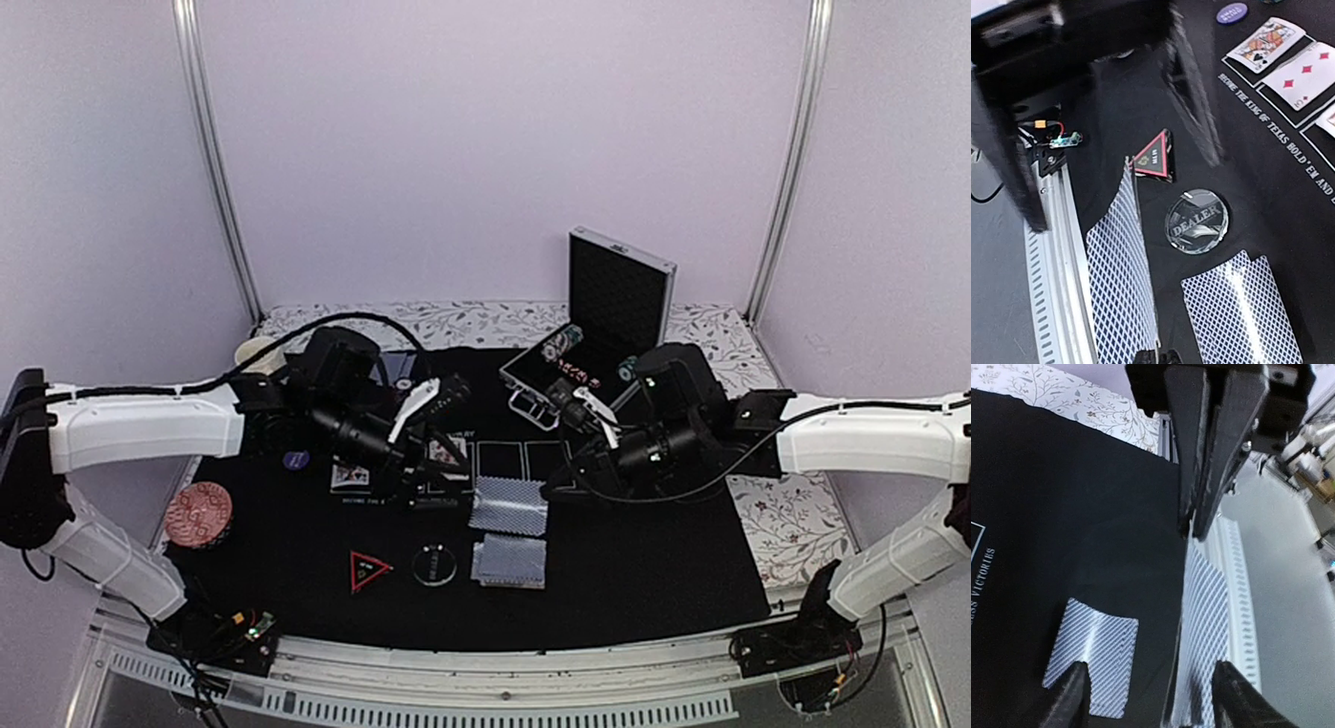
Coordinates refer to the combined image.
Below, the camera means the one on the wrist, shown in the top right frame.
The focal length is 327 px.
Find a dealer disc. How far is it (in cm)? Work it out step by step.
Location: (1196, 221)
Edge pixels: (1176, 249), (1218, 196)
Span in pixels = √((1218 - 1176)² + (249 - 196)²) = 68 px
Actual span ≈ 6.0 cm
Distance from the camera = focal length · actual span / span in pixels = 327 · 6.0 / 68 = 28.9 cm
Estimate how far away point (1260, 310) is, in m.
0.210
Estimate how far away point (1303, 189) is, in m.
0.251
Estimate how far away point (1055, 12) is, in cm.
12.0
